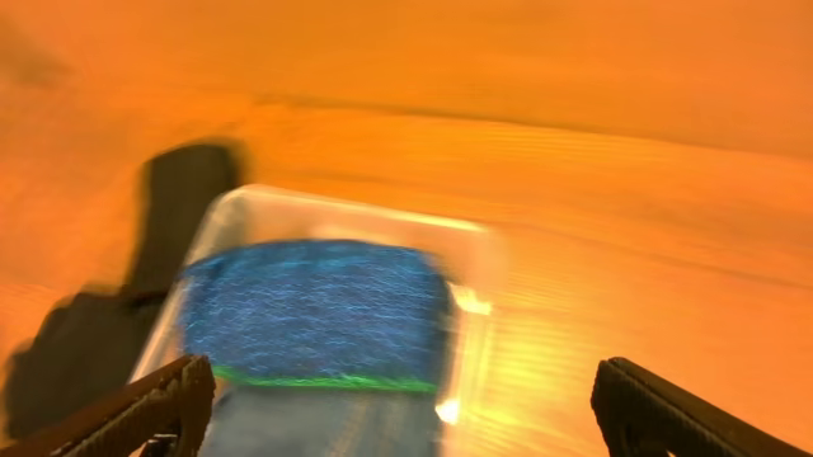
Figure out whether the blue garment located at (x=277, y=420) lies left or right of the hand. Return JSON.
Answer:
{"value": "left"}
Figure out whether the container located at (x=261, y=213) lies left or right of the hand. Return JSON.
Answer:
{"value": "left"}
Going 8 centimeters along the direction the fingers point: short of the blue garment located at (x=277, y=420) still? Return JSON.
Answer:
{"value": true}
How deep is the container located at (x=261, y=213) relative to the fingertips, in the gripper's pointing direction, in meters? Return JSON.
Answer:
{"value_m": 0.319}
